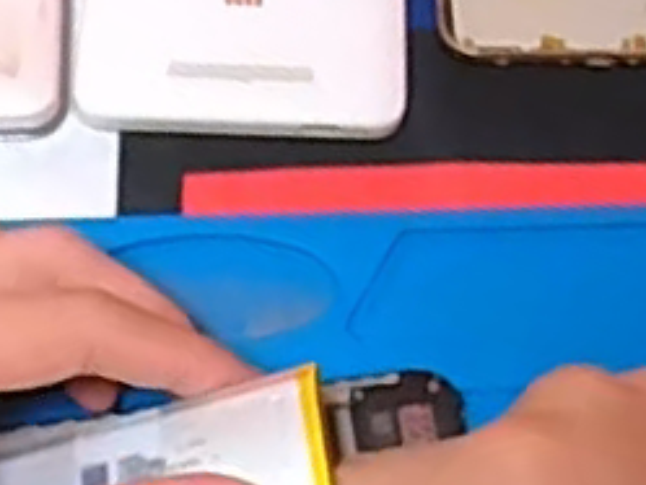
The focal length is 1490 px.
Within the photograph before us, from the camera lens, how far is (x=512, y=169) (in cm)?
33.5

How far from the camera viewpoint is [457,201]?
0.329 m

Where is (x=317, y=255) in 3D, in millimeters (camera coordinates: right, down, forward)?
(-1, 3, 323)

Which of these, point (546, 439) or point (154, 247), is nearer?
point (546, 439)

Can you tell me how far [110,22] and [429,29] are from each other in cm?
7.5

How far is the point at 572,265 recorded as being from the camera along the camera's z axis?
32.3 centimetres

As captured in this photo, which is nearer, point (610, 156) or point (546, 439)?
point (546, 439)

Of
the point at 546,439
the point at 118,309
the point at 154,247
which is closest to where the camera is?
the point at 546,439

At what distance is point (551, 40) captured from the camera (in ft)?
1.150

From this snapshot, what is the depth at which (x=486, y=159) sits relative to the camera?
0.336 m

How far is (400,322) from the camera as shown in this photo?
31.7 centimetres

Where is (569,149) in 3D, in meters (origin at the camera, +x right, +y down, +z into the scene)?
(0.056, -0.021, 0.339)

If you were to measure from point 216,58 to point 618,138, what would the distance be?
0.094 metres

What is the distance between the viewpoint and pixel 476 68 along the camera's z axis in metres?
0.345

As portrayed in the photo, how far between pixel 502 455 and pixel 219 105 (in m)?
0.131

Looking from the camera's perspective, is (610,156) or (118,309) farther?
(610,156)

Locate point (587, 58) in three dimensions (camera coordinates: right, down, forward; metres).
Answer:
(0.062, -0.043, 0.348)

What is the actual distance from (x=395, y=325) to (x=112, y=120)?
3.12 inches

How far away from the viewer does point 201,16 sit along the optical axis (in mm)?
341

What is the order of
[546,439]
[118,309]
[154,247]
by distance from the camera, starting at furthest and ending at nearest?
[154,247] → [118,309] → [546,439]

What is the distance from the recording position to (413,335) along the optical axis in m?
0.316

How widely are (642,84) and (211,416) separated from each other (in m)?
0.138

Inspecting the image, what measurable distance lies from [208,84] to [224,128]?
0.42 inches
